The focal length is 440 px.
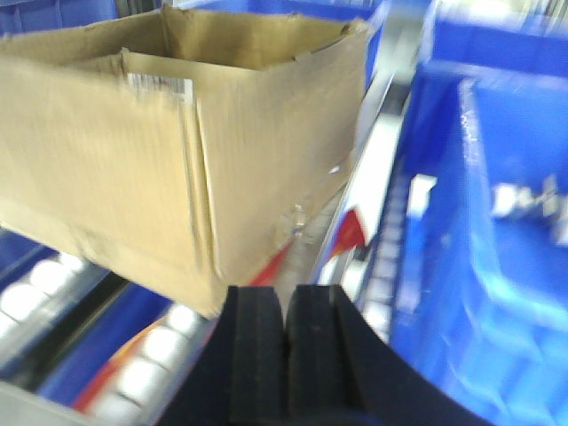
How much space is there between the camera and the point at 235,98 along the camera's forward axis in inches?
12.14

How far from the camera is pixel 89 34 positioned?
492mm

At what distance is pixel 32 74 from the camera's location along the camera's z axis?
0.329 meters

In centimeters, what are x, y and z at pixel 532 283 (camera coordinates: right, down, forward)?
(28.4, 9.6, 50.5)

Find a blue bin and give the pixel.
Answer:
(497, 222)

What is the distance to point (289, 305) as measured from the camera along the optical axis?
107 millimetres

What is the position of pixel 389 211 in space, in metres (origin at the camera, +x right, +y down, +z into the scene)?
(0.147, 0.017, 0.609)

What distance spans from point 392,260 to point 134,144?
33.0cm

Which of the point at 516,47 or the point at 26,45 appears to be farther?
the point at 516,47

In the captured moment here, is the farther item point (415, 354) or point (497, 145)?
point (497, 145)

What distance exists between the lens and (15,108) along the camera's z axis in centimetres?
35.9

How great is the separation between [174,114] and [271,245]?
7.93 inches

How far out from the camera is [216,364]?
3.32 inches

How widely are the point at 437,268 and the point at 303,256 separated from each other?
0.450 ft

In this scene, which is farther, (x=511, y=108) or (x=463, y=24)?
(x=463, y=24)

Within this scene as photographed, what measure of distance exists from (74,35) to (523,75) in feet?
2.757

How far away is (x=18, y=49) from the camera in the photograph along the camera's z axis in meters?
0.414

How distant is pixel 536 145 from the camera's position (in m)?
0.579
